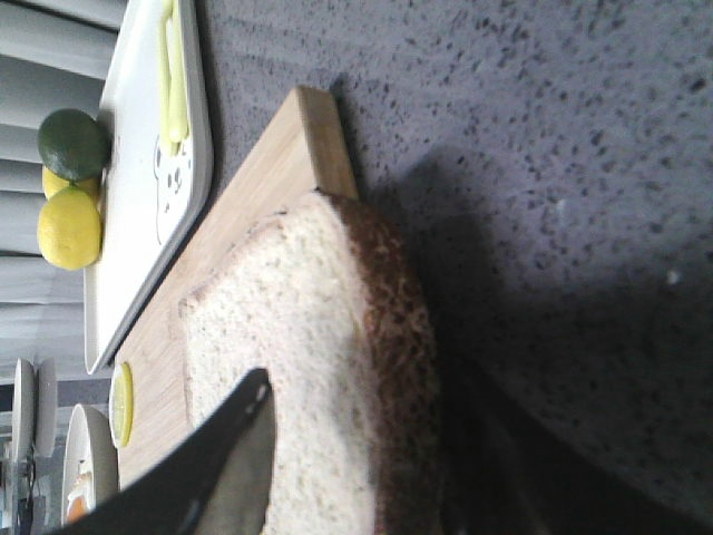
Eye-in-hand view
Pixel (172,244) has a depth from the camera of 346 millimeters.
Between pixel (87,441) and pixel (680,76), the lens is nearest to pixel (680,76).
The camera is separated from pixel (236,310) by 178 millimeters.
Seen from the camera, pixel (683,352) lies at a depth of 100 millimeters.
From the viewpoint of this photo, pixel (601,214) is 115 millimeters away.
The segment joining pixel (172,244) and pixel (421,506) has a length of 277 millimeters.
